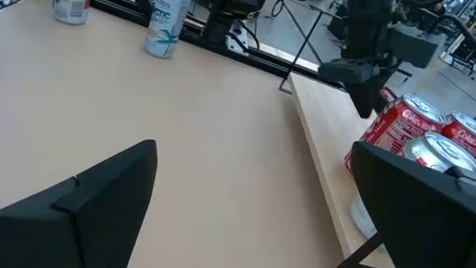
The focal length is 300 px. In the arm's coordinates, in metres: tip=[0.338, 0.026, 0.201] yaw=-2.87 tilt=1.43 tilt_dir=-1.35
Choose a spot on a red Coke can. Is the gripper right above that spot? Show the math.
Red Coke can: pixel (463, 129)
Where the gripper would land: below the image
Gap right in the image ≈ 0.307 m
Gap up in the image ≈ 0.214 m
Image right, in the arm's axes = (cos(yaw), sin(yaw)) = (cos(-2.87), sin(-2.87)) = (-0.963, -0.268)
Image up, in the arm's axes = (-sin(yaw), cos(yaw)) = (0.268, -0.963)
Move = gap right * image right + gap up * image up = 0.307 * (-0.963, -0.268) + 0.214 * (0.268, -0.963) = (-0.238, -0.288) m
New position = tip + move = (0.338, 0.026) + (-0.238, -0.288) = (0.100, -0.262) m
Length of the move = sqrt((-0.238)^2 + (-0.288)^2) = 0.374 m
Lined up (within 0.02 m)? 0.374 >= 0.02, so no
